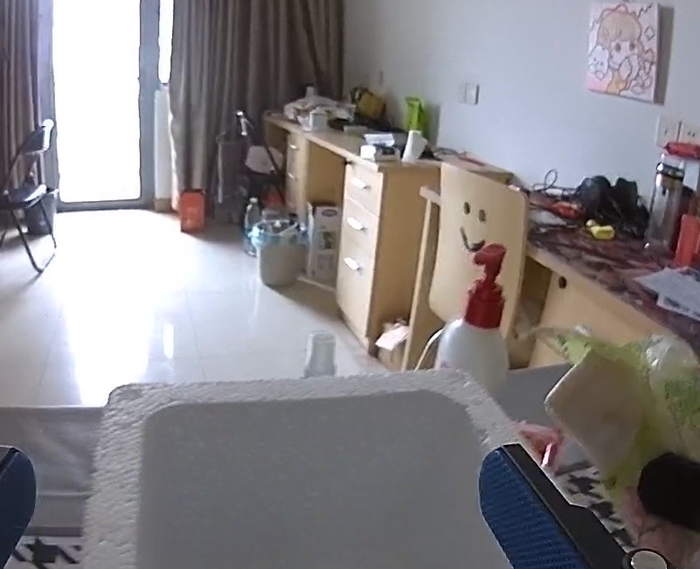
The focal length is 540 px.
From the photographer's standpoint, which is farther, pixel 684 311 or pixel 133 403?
pixel 684 311

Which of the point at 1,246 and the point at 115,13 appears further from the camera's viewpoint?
the point at 115,13

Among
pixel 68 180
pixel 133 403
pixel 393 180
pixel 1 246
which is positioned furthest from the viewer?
pixel 68 180

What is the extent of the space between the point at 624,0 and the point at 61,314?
249.6 centimetres

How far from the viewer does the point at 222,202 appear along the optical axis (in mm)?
3278

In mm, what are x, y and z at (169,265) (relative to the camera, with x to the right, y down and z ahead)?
(-952, -104, 2749)

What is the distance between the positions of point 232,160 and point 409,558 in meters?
3.133

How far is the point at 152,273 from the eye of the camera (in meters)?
2.641

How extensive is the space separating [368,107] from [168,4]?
1.627 metres

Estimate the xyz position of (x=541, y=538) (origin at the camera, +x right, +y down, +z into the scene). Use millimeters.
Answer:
(37, 45, 86)

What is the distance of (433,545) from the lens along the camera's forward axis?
257 mm

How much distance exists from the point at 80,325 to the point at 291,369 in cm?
91.3

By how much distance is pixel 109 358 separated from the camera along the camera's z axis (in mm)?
1868

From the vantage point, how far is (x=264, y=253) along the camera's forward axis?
2.627 meters

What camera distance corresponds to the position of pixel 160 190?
143.42 inches

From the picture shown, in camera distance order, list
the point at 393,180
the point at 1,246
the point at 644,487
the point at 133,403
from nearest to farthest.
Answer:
the point at 644,487
the point at 133,403
the point at 393,180
the point at 1,246

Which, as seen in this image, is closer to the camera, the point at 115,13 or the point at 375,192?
the point at 375,192

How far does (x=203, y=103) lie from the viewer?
3.402 meters

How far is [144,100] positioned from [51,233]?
1195 mm

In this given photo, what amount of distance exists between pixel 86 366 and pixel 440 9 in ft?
7.410

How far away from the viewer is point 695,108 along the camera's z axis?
1205 mm

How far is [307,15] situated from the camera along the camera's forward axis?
344.7 cm

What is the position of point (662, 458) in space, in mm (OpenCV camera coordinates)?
(91, 47, 128)
